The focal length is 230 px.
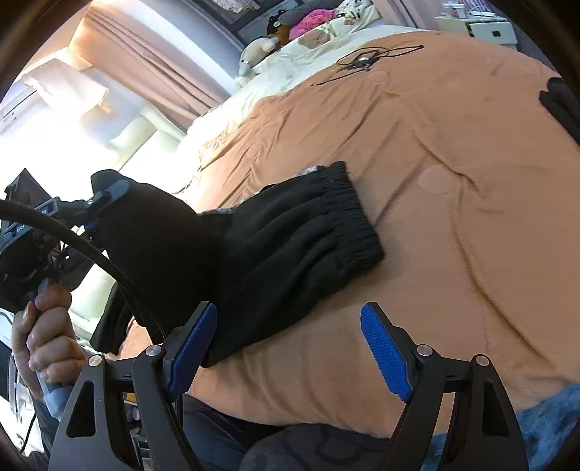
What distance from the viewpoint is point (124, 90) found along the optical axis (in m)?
1.218

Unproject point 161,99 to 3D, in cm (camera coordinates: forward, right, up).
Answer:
(134.0, -94.1, 103.9)

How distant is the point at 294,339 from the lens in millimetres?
204

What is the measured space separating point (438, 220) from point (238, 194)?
0.427 m

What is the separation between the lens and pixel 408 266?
0.176 m

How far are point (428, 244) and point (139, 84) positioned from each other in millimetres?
1978

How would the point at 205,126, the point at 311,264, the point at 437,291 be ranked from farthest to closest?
the point at 205,126 → the point at 311,264 → the point at 437,291

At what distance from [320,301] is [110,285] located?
120.5 cm

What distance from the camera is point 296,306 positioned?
208 mm

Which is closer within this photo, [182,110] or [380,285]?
[380,285]

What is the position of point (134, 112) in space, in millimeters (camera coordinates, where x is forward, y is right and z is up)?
(1385, -1233, 1025)

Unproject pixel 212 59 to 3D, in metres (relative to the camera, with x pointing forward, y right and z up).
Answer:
(1.244, -0.536, 1.262)

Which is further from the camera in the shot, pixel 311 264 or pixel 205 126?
pixel 205 126

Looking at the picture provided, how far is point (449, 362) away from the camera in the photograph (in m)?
0.062

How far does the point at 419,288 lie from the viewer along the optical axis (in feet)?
0.526

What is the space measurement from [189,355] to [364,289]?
15.6 centimetres

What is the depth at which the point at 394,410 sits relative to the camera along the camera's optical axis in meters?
0.115

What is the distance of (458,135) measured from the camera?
0.216 metres

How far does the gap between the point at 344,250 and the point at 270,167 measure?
0.335 metres

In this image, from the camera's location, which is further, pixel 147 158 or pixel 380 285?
pixel 147 158

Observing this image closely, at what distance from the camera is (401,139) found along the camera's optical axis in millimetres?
276

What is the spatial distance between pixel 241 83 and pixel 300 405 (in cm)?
172.7

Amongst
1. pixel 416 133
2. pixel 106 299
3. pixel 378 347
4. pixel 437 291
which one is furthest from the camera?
pixel 106 299
